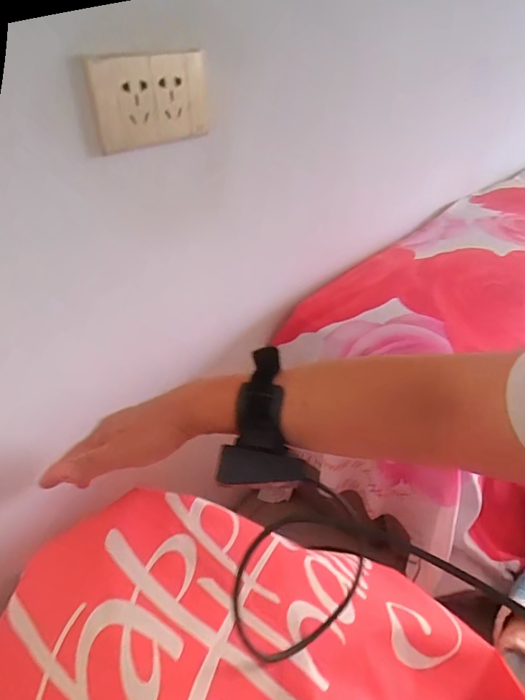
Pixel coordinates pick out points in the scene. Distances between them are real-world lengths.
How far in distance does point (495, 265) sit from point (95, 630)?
0.71 meters

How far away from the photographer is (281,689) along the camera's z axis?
0.33 metres

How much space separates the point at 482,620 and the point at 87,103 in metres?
0.72

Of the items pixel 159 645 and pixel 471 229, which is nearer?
pixel 159 645

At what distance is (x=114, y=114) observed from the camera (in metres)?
0.40

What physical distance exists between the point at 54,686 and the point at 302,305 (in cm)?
49.5

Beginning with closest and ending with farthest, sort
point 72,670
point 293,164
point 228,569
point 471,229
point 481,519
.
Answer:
point 72,670 → point 228,569 → point 481,519 → point 471,229 → point 293,164

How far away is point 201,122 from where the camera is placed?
459mm

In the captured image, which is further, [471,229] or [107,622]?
[471,229]

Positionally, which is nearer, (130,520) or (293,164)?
(130,520)

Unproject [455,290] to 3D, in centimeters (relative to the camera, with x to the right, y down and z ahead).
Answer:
(26.7, -8.2, 64.9)

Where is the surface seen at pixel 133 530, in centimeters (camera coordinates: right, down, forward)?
(-11.0, 15.4, 39.9)

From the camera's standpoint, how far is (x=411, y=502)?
61.7 cm

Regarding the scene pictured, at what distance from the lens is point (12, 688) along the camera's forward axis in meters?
0.34

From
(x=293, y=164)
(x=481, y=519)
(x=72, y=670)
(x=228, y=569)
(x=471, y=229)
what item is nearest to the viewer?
(x=72, y=670)

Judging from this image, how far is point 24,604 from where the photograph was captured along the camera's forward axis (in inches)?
14.18

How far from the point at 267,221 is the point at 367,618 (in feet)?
4.25

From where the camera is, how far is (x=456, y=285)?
656 mm

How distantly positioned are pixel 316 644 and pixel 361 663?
46mm

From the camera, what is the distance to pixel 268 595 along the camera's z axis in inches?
14.83

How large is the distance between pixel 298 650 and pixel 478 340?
1.412 ft

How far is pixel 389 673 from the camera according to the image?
0.40 m

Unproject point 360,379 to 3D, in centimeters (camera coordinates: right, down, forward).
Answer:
(7.4, 2.2, 35.2)
